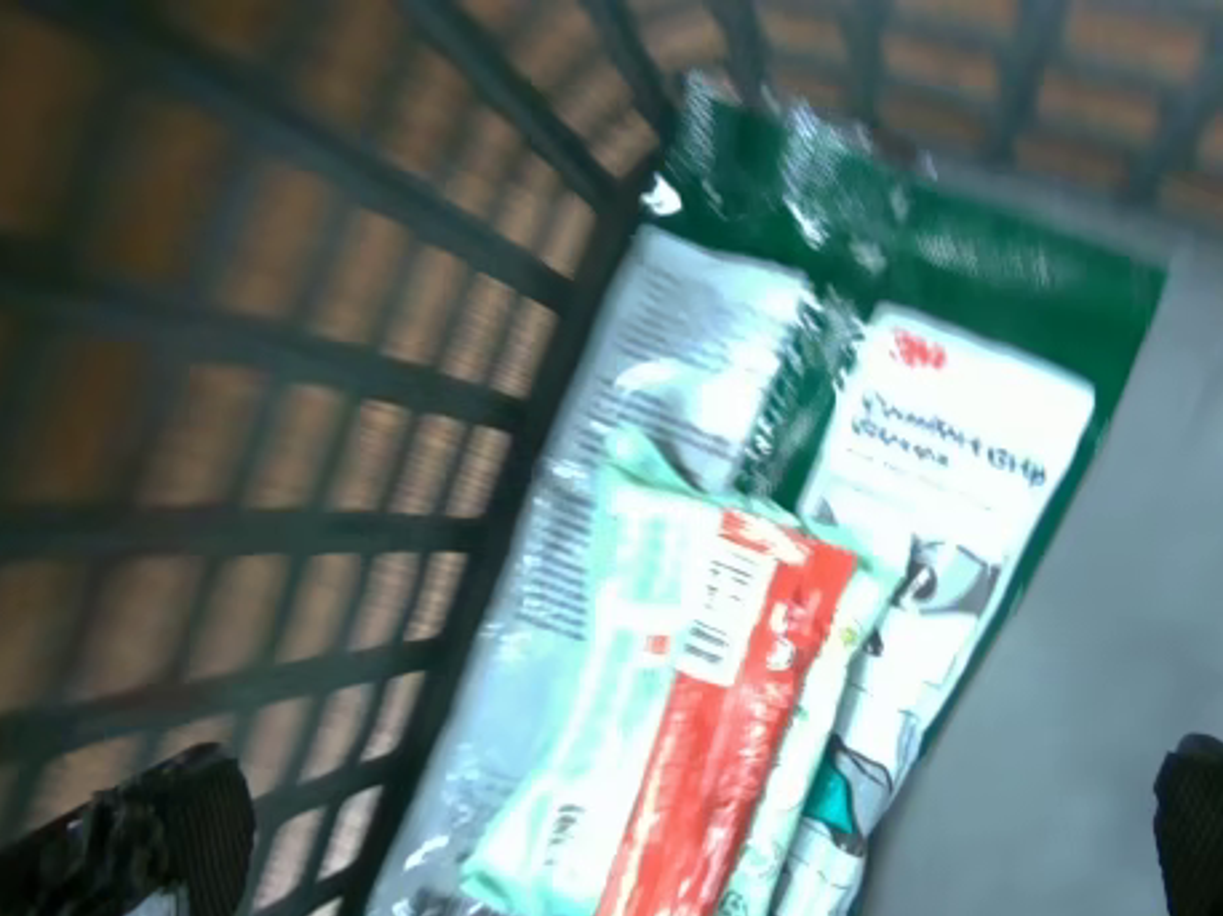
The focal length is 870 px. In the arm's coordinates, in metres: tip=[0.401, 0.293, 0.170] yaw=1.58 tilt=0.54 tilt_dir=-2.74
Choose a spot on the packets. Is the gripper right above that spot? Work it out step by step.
Packets: pixel (757, 671)
Spot straight below the gripper: (802, 647)
Error right in the picture ≈ -0.010 m
Error up in the picture ≈ -0.006 m
Picture right, in the arm's axes = (cos(yaw), sin(yaw)) = (cos(1.58), sin(1.58)) = (-0.009, 1.000)
Picture up, in the arm's axes = (-sin(yaw), cos(yaw)) = (-1.000, -0.009)
Move = error right · picture right + error up · picture up = -0.010 · (-0.009, 1.000) + (-0.006) · (-1.000, -0.009) = (0.006, -0.010) m
New position = tip + move = (0.401, 0.293) + (0.006, -0.010) = (0.407, 0.283) m
Distance to move = √(0.006² + (-0.010)²) = 0.012 m
Lined up (within 0.02 m)? 0.012 < 0.02, so yes
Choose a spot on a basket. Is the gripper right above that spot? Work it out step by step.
Basket: pixel (252, 351)
Spot straight below the gripper: (802, 647)
Error right in the picture ≈ -0.089 m
Error up in the picture ≈ 0.058 m
Picture right, in the arm's axes = (cos(yaw), sin(yaw)) = (cos(1.58), sin(1.58)) = (-0.009, 1.000)
Picture up, in the arm's axes = (-sin(yaw), cos(yaw)) = (-1.000, -0.009)
Move = error right · picture right + error up · picture up = -0.089 · (-0.009, 1.000) + 0.058 · (-1.000, -0.009) = (-0.057, -0.090) m
New position = tip + move = (0.401, 0.293) + (-0.057, -0.090) = (0.344, 0.203) m
Distance to move = √((-0.057)² + (-0.090)²) = 0.107 m
Lined up (within 0.02 m)? 0.107 ≥ 0.02, so no
